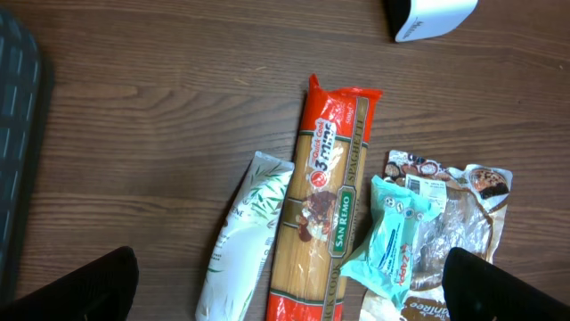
Is the white label at [430, 188] left or right of the gripper, and by how much? A rough figure will do. Tell me briefly.
Answer:
Close to 7 inches right.
Is the teal packet at [378, 264] or the white tube at [246, 236] nearer my end effector? Answer in a sentence.
Answer:
The closer one is the white tube.
I'd like the distance from the camera to the white label at [430, 188]. A rough figure will do. Answer in a sentence.
Answer:
It's 14 inches away.
